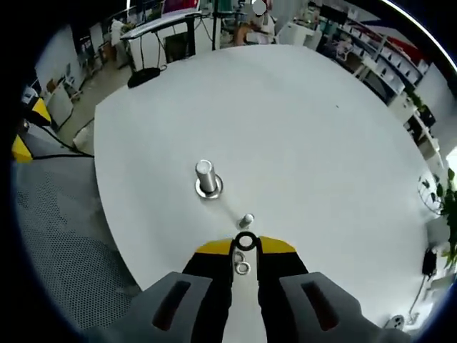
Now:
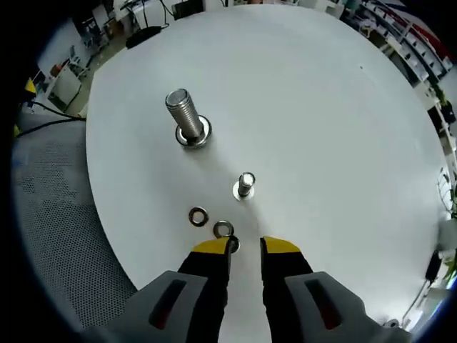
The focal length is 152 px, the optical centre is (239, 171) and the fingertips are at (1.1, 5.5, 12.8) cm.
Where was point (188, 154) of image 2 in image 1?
[204, 204]
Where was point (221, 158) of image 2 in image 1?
[230, 206]
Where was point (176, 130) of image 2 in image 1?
[194, 185]
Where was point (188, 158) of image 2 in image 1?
[204, 207]
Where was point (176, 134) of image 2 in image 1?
[195, 187]
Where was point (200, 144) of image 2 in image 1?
[214, 197]
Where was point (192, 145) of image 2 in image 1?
[208, 197]
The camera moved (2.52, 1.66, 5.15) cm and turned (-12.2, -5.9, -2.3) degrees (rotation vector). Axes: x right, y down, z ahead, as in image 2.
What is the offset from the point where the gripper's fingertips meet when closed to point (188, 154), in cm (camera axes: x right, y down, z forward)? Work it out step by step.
Same point in image 1: (204, 204)
Lens distortion: small
Without the rotation = (204, 204) rotated by (12.2, 5.9, 2.3) degrees = (220, 170)
Disparity in x = 220 - 188 = 32 px
Pixels from centre = 220 - 239 = -19 px
Depth = (focal length · move right - pixels from centre · move ahead) / disparity = (152 · 2.52 - (-19) · 5.15) / 32 = (383.04 - (-97.85)) / 32 = 480.89 / 32 = 15.0 cm
Right of the camera ≈ -5.3 cm
Down from the camera ≈ -1.7 cm
Offset = (right, down, depth) - fingertips = (-5.3, -1.7, 15.0) - (1.1, 5.5, 12.8) = (-6.4, -7.2, 2.2) cm
Between the fingers? no
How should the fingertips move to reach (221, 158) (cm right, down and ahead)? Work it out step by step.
Same point in image 1: (230, 206)
Lens distortion: small
Without the rotation = (230, 206) rotated by (12.2, 5.9, 2.3) degrees = (245, 173)
Disparity in x = 245 - 221 = 24 px
Pixels from centre = 245 - 239 = 6 px
Depth = (focal length · move right - pixels from centre · move ahead) / disparity = (152 · 2.52 - 6 · 5.15) / 24 = (383.04 - 30.9) / 24 = 352.14 / 24 = 14.7 cm
Right of the camera ≈ -1.9 cm
Down from the camera ≈ -1.3 cm
Offset = (right, down, depth) - fingertips = (-1.9, -1.3, 14.7) - (1.1, 5.5, 12.8) = (-3.0, -6.8, 1.9) cm
Between the fingers? no
